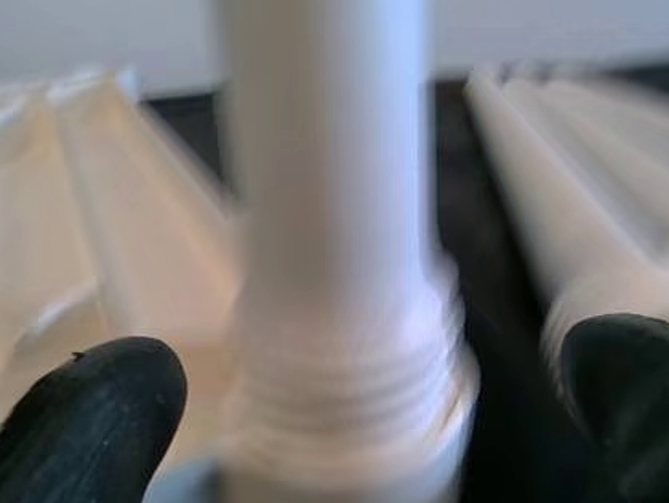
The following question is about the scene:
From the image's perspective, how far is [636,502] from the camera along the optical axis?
3.08 inches

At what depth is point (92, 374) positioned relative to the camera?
0.250ft

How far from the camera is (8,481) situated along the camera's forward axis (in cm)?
6.0

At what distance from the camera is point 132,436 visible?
7.5cm

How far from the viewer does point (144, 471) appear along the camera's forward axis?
0.079 metres

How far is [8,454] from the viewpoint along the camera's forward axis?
63 mm

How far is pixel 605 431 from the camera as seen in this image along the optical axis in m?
0.087

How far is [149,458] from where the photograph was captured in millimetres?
80
